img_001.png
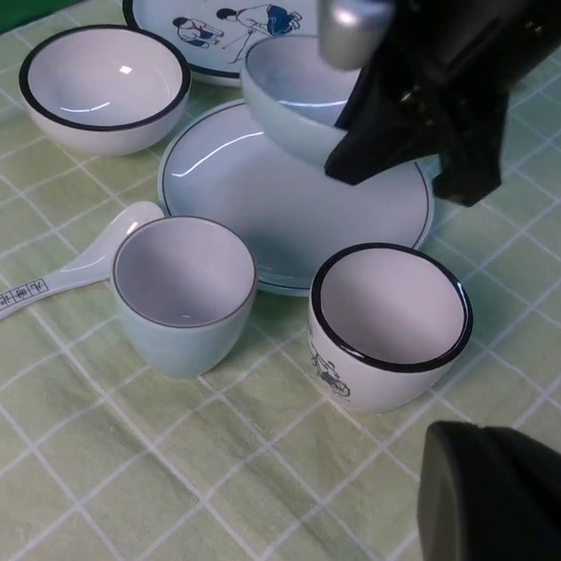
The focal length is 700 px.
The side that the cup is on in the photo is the left.
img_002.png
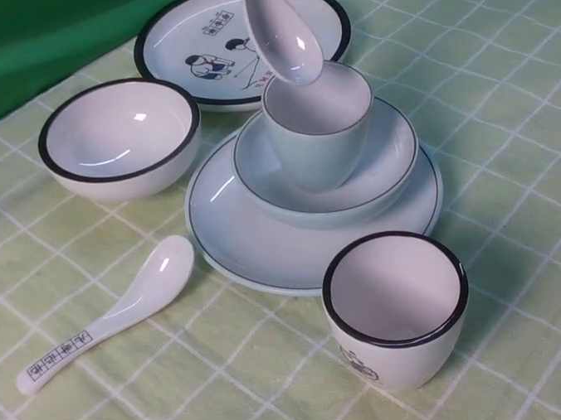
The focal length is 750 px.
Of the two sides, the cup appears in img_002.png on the right.
